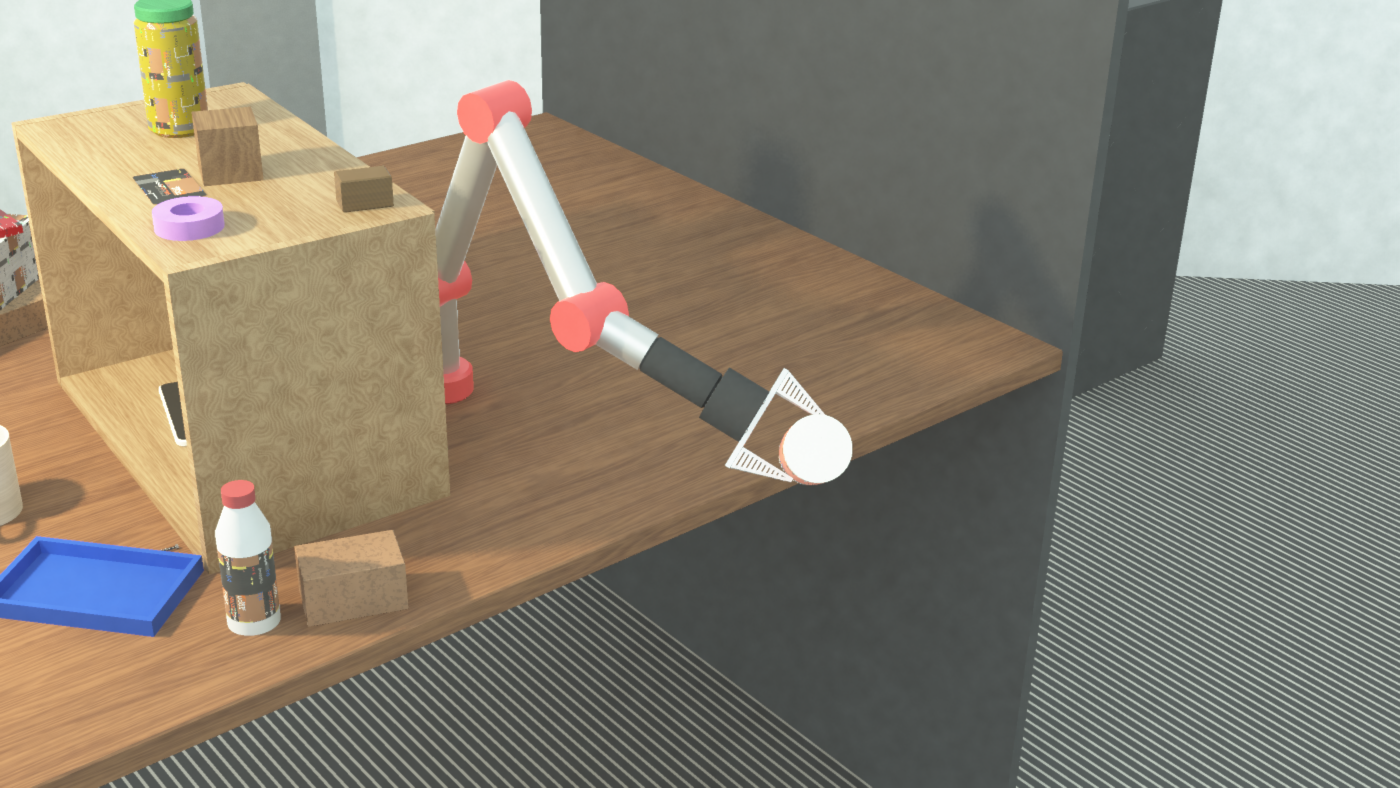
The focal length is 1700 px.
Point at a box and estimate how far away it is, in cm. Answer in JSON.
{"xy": [351, 577], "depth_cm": 162.2}
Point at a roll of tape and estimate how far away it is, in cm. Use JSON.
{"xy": [188, 218], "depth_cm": 161.6}
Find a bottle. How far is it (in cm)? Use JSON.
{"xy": [815, 450], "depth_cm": 162.6}
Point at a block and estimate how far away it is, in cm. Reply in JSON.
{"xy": [227, 146], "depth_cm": 172.9}
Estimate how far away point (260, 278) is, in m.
1.605
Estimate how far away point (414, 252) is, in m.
1.694
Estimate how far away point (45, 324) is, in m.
2.177
